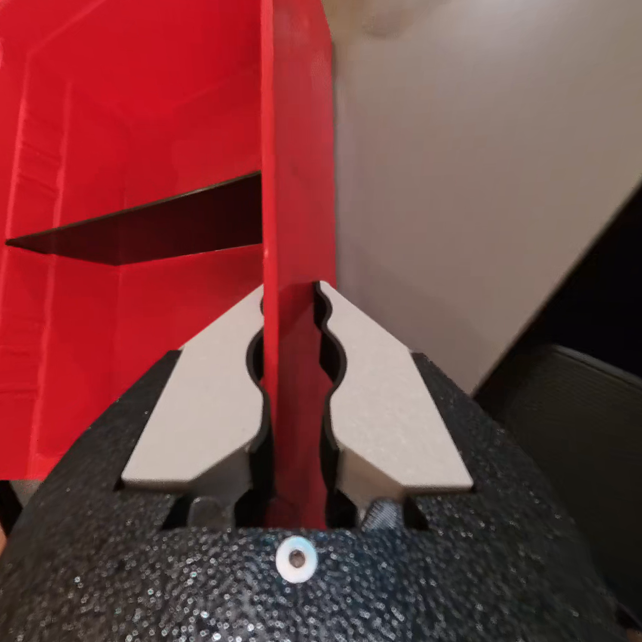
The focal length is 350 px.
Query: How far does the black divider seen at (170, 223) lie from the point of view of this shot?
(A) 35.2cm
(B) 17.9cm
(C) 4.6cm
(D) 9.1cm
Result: B
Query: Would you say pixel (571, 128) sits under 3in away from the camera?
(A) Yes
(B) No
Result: B
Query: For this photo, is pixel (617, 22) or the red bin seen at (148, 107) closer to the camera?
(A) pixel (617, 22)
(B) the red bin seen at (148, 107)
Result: A
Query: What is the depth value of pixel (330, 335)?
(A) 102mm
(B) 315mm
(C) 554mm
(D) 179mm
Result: A
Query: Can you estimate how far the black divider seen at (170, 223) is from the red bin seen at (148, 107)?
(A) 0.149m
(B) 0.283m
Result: A
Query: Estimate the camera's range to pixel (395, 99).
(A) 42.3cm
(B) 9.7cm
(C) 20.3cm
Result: C
